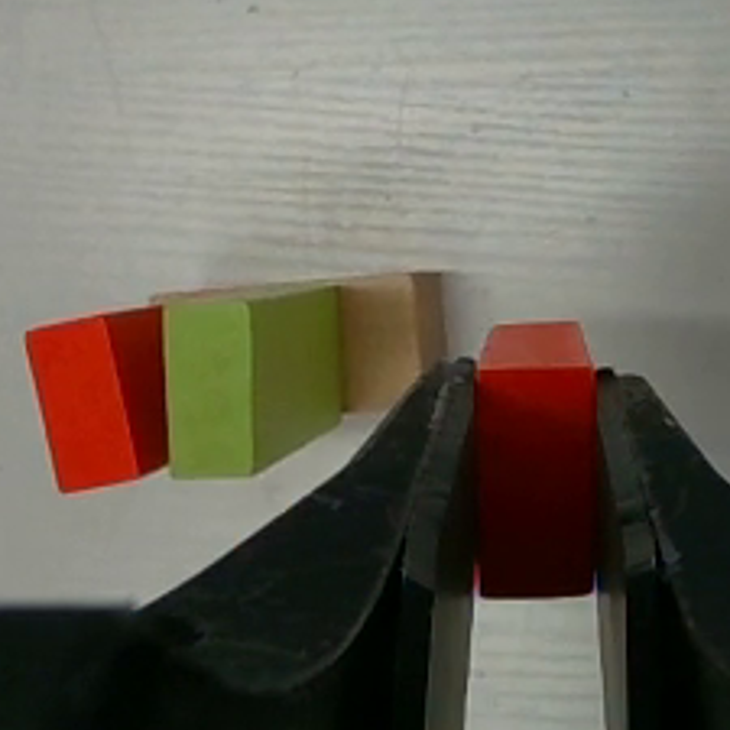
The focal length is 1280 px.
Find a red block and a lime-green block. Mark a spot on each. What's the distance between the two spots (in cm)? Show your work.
Red block: at (95, 400), depth ≈ 18.2 cm
Lime-green block: at (248, 381), depth ≈ 17.9 cm
Offset in the image plane ≈ 2.3 cm
Depth offset = 18.2 − 17.9 = 0.3 cm
Distance = √(offset in the image plane² + depth offset²) = √(2.3² + 0.3²) = 2.3 cm
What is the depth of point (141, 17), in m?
0.257
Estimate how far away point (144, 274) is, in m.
0.257
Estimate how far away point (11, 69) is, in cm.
26.0
